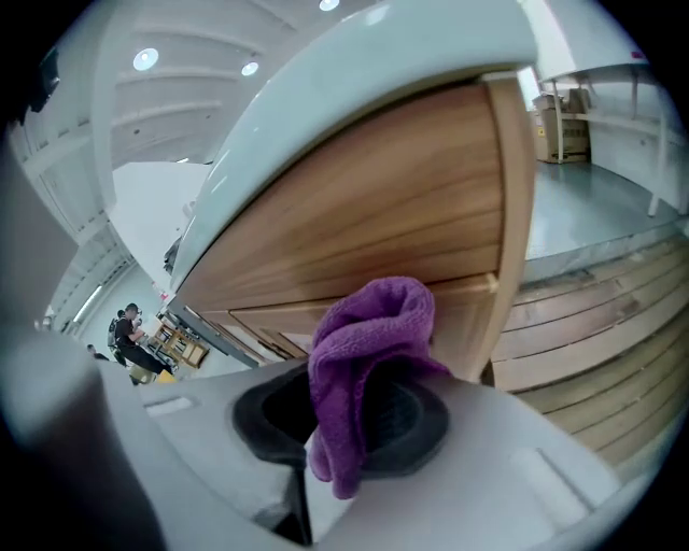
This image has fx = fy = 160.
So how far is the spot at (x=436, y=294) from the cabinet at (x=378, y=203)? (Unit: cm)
It comes to 6.2 cm.
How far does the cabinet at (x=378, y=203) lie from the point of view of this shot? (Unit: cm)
Looks like 5.8 cm.
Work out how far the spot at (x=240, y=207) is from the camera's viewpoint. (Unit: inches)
2.9 in.
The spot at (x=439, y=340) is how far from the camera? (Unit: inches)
Approximately 4.2 in.
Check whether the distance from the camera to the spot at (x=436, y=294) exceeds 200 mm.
No.
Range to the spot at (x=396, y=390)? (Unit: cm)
Around 6.3 cm.
